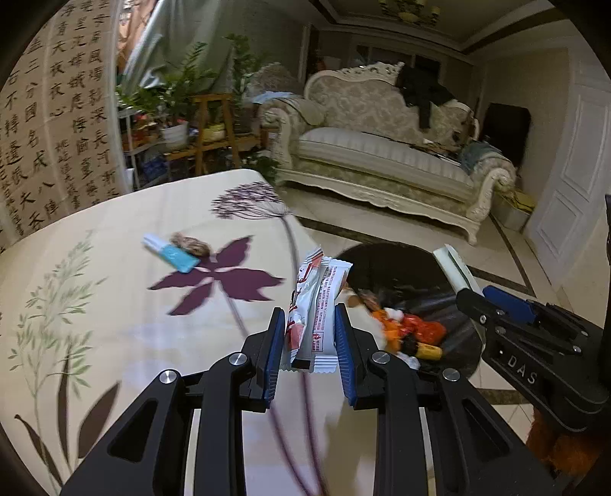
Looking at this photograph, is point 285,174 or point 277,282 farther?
point 285,174

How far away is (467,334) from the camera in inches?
11.32

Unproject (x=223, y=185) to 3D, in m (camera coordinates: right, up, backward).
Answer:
(-0.149, 0.124, -0.379)

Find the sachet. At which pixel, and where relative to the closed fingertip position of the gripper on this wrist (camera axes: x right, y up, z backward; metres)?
(452, 269), offset (0.118, 0.024, -0.034)

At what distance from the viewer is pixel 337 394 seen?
146mm

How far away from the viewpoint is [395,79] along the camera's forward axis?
1544mm

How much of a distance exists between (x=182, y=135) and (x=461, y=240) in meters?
1.95

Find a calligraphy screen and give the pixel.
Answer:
[45, 126]

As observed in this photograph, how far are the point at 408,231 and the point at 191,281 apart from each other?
1.52m

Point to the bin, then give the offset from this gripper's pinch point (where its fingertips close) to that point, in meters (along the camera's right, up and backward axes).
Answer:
(404,267), offset (0.190, 0.012, -0.302)

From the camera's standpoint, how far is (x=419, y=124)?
5.281 ft

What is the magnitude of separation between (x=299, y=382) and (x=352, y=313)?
79mm

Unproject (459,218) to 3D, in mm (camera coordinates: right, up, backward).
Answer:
(1083, 268, -1411)

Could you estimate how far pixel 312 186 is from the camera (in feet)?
5.96

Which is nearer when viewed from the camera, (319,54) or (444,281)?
(444,281)

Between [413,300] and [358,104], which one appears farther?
[358,104]

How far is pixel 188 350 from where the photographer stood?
160mm

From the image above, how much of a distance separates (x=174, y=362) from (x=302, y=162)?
160.1cm

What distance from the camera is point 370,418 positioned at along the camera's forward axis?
13.2cm

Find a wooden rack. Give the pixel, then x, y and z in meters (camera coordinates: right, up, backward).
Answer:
(206, 126), at (-0.551, 0.700, -1.035)

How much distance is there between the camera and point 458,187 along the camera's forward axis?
49.85 inches

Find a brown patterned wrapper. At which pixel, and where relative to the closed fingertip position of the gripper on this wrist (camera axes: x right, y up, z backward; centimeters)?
(190, 244), offset (-13.1, 4.8, -10.7)

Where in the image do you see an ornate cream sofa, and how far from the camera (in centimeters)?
(382, 153), 135.6 centimeters
